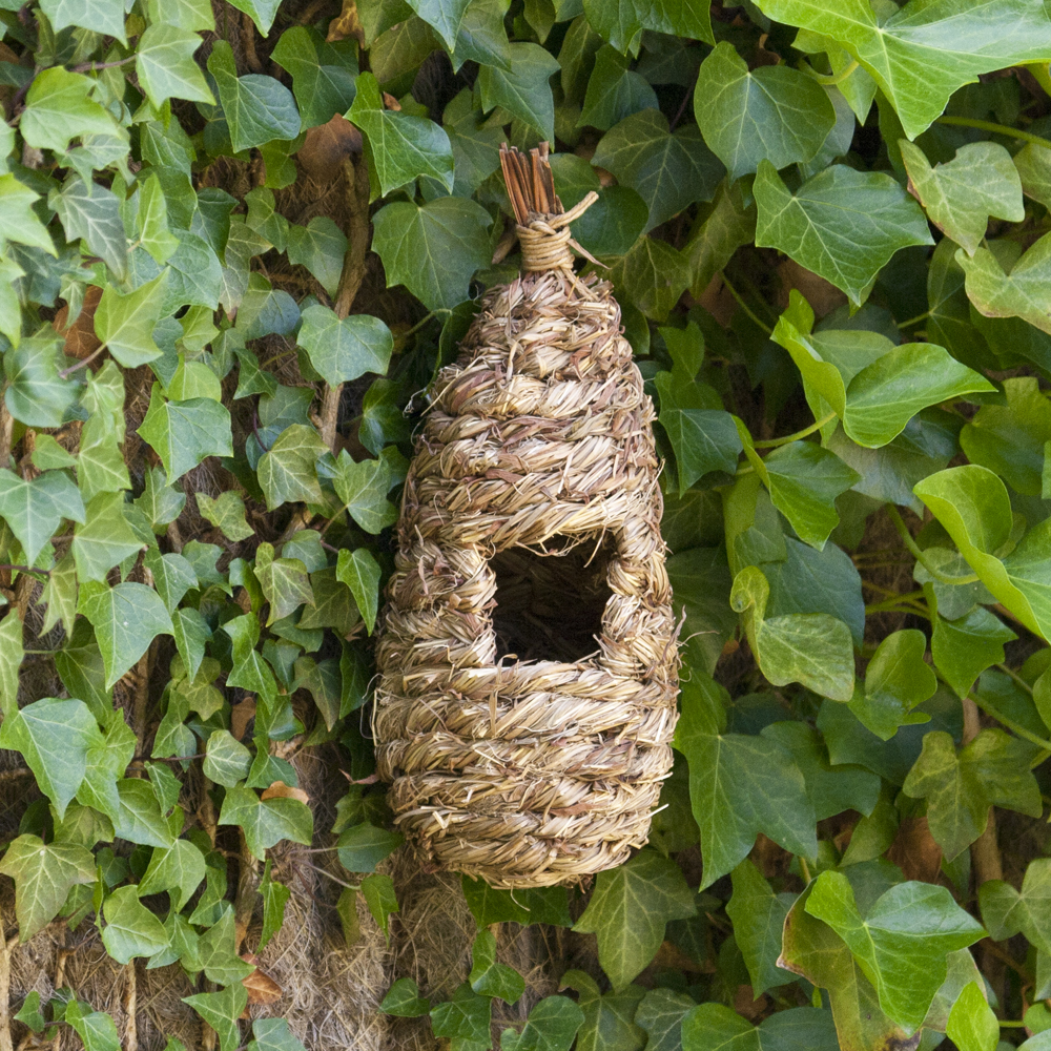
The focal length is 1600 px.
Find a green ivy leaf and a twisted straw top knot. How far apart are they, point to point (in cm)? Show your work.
Green ivy leaf: at (870, 375), depth: about 53.5 cm
Twisted straw top knot: at (541, 211), depth: about 51.8 cm
Offset in the image plane: about 12.1 cm
Depth offset = 53.5 - 51.8 = 1.7 cm
Distance = sqrt(offset in the image plane^2 + depth offset^2) = sqrt(12.1^2 + 1.7^2) = 12.2 cm
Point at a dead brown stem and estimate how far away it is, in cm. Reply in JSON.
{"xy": [348, 277], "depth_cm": 55.2}
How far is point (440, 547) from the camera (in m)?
0.51
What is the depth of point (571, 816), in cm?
50.3
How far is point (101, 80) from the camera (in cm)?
44.9
